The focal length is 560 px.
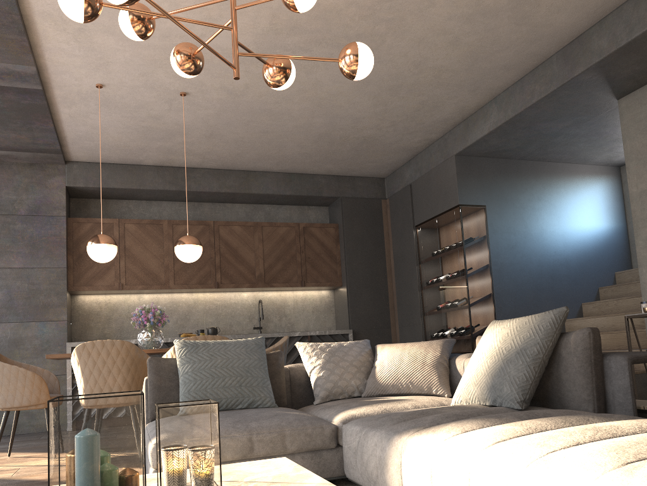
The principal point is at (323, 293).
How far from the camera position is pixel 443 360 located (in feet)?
10.6

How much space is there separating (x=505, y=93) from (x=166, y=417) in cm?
503

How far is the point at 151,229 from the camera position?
22.4ft

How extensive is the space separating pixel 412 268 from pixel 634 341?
8.90 ft

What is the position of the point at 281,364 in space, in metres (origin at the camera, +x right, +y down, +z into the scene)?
(-0.25, 0.42, 3.33)

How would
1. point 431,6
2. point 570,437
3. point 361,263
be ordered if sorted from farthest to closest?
point 361,263 > point 431,6 > point 570,437

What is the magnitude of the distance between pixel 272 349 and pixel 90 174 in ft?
11.5

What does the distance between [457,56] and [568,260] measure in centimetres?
300

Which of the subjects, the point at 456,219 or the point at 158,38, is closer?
the point at 158,38

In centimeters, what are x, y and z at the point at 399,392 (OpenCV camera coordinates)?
(44, 56, 321)

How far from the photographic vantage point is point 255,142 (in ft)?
20.5

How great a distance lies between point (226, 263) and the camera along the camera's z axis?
7.07 m

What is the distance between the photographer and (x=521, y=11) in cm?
409

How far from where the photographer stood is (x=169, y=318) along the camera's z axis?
709 cm

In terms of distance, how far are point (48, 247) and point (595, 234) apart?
6390mm

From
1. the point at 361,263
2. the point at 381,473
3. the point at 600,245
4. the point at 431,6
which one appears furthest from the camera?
the point at 361,263

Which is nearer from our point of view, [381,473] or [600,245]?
[381,473]

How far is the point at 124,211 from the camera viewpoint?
7071mm

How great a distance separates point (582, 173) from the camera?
22.2ft

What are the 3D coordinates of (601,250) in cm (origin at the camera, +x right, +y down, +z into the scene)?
(335, -52, 672)

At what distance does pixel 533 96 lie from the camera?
4.98 meters

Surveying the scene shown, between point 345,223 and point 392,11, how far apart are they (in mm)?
3678

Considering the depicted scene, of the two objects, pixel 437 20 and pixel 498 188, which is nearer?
pixel 437 20
